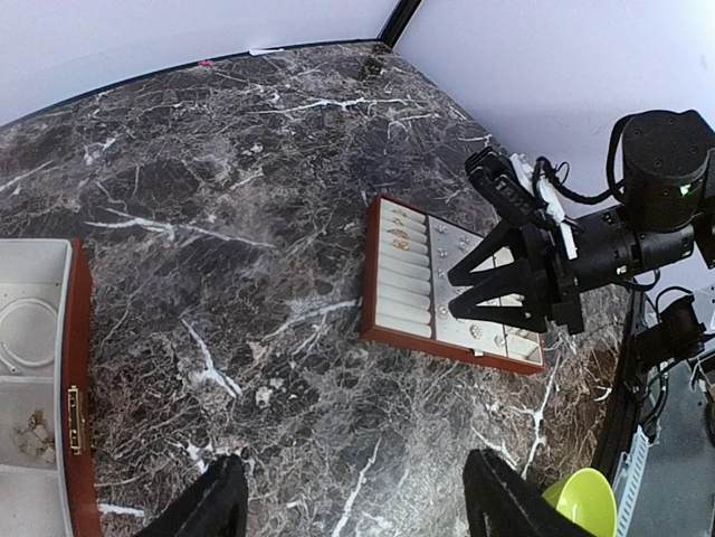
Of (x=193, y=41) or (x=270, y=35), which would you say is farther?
(x=270, y=35)

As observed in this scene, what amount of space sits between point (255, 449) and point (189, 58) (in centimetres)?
48.8

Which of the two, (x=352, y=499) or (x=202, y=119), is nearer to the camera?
(x=352, y=499)

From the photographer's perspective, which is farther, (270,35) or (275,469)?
(270,35)

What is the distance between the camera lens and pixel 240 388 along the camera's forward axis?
0.862 feet

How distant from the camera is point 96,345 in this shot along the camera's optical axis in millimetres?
231

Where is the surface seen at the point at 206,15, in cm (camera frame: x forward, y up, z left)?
(40.1, 33.2, 18.5)

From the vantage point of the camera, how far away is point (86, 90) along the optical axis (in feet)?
1.158

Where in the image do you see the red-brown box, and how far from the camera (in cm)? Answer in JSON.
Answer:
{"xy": [77, 370], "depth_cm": 19.1}

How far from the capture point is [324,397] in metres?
0.286

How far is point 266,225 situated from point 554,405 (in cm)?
37.0

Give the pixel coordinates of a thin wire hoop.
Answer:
(25, 337)

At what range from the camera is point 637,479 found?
0.372 m

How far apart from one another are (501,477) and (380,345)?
0.848 feet

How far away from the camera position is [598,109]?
0.554 meters

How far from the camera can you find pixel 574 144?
618 millimetres

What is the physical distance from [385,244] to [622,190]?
216mm

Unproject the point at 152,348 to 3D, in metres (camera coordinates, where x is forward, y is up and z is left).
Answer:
(0.249, -0.057, 0.141)

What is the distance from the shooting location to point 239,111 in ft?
1.344
